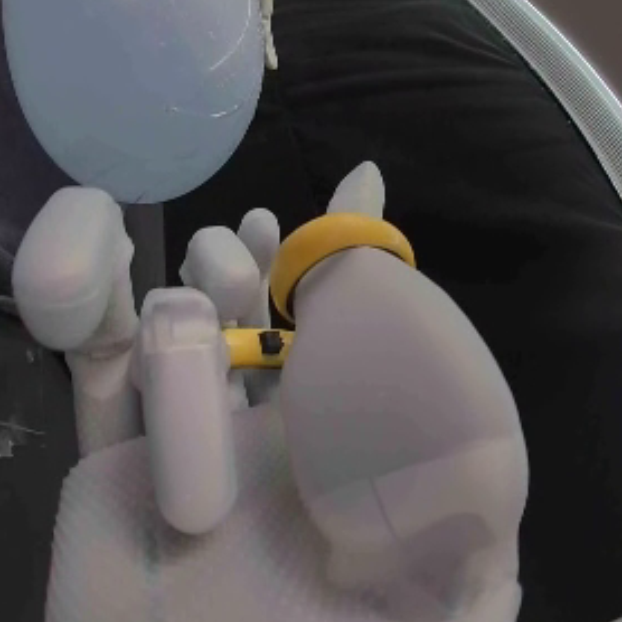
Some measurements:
how far away is the spot at <307, 209> from the camera in this shot
1) 0.816 m
2) 0.449 m

1) 0.816 m

What is the depth value of the spot at <151, 155>?
1) 0.578 m
2) 0.148 m
3) 0.293 m
4) 0.075 m

2) 0.148 m

Estimate the distance between the camera and the spot at <459, 126>.
1) 4.152 m
2) 0.483 m
3) 0.990 m
4) 2.027 m

3) 0.990 m

From where this photo was taken, how far away is the spot at <345, 157>?
1) 0.229 m
2) 0.892 m
3) 1.761 m
4) 0.452 m

2) 0.892 m

How far is the spot at <459, 21> from where the picture was taken?
1) 1.271 m
2) 0.721 m

1) 1.271 m

